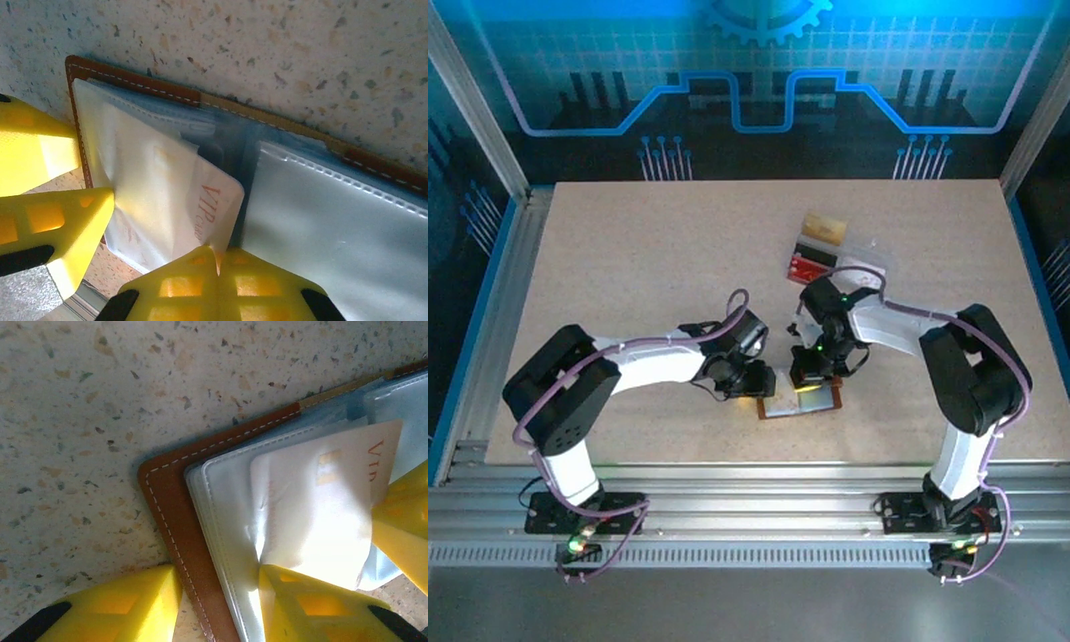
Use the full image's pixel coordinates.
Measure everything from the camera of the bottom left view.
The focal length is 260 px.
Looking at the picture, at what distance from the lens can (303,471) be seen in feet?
0.26

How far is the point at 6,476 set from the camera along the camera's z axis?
0.06 meters

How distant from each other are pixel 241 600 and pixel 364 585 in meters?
0.06

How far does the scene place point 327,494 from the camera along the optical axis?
3.42 inches

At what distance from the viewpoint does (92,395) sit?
0.07 meters

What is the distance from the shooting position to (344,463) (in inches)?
3.32

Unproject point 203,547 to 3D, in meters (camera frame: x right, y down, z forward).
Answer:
(-0.003, 0.022, 0.086)

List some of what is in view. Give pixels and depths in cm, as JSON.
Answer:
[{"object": "card holder", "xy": [167, 515], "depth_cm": 7.9}]

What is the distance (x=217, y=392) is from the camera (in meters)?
0.08

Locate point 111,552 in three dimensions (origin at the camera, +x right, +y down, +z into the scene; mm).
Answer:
(-31, 22, 80)

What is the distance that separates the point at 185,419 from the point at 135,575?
1.96 inches

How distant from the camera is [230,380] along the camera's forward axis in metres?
0.08

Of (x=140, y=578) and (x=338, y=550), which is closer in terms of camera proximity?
(x=140, y=578)

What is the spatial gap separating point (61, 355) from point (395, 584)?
0.662 feet

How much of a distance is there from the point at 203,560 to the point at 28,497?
54mm

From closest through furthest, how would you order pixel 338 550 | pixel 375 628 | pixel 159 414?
pixel 375 628 < pixel 159 414 < pixel 338 550

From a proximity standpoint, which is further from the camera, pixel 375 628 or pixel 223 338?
pixel 223 338

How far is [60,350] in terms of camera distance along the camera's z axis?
60 mm
